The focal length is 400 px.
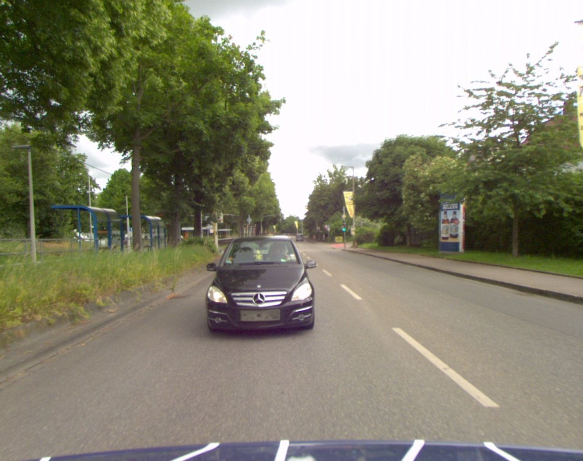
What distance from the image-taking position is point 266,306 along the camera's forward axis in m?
6.15

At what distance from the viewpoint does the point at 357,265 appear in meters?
22.4

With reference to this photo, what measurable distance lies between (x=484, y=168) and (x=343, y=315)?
43.0 feet

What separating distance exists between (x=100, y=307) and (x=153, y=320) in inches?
43.0

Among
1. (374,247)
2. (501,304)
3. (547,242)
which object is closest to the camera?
(501,304)

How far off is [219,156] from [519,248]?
657 inches

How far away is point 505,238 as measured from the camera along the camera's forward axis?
23074 mm

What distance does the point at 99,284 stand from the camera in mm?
8165

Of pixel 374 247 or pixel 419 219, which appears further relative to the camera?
pixel 374 247

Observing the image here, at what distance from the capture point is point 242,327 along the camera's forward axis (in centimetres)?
580

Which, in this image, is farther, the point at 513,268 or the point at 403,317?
the point at 513,268

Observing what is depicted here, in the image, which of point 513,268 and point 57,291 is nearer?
point 57,291

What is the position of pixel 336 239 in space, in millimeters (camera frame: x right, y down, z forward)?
(8740, 1714, 76653)

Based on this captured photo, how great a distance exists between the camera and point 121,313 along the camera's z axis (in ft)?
27.8

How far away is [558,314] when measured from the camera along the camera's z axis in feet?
28.2

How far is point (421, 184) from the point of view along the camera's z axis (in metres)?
26.2

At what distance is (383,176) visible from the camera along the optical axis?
1316 inches

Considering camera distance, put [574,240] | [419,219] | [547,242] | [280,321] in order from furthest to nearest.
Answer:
[419,219], [547,242], [574,240], [280,321]

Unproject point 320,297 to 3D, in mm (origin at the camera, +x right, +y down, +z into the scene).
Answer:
(779, 1824, 10796)

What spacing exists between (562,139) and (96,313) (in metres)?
18.2

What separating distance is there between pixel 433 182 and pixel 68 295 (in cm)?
2317

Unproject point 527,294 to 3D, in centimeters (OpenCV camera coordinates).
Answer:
(645, 176, 1092)

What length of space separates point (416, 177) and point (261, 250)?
21732mm
